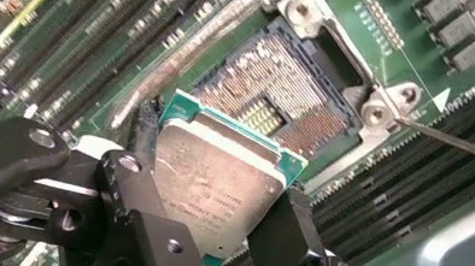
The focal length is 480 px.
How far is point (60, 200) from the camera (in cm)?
10.9
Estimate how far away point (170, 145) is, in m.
0.136
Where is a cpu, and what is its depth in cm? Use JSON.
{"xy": [217, 178], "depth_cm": 14.1}
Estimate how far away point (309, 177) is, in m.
0.183
